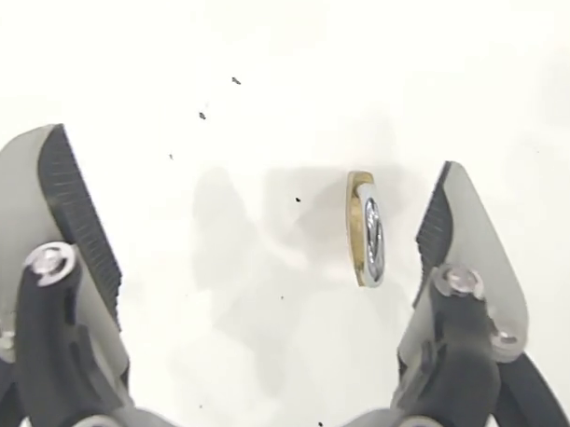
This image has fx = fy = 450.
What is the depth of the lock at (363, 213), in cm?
19.6
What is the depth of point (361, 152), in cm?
21.3
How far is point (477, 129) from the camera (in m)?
0.205
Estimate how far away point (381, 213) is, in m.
0.212
